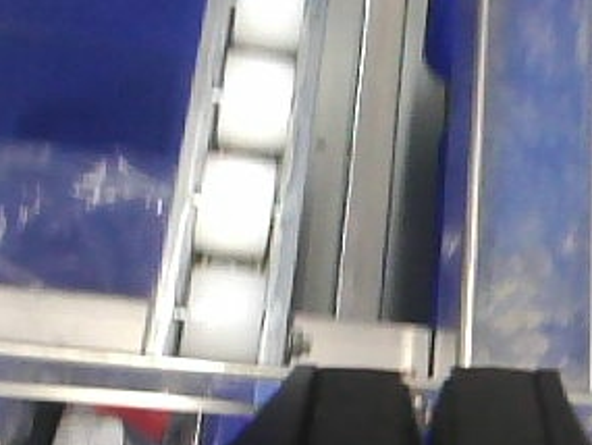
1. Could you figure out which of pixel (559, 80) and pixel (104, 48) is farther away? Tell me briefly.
Of pixel (559, 80) and pixel (104, 48), the camera is farther from pixel (104, 48).
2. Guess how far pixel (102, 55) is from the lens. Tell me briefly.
The depth of pixel (102, 55) is 85.1 cm.
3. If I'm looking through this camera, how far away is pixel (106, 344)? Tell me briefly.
The camera is separated from pixel (106, 344) by 27.4 cm.
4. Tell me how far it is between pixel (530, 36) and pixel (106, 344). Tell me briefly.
Pixel (530, 36) and pixel (106, 344) sit about 15.2 cm from each other.
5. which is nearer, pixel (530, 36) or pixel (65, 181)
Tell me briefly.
In the depth comparison of pixel (530, 36) and pixel (65, 181), the closer one is pixel (530, 36).
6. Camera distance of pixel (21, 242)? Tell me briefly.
The distance from the camera to pixel (21, 242) is 75.4 cm.
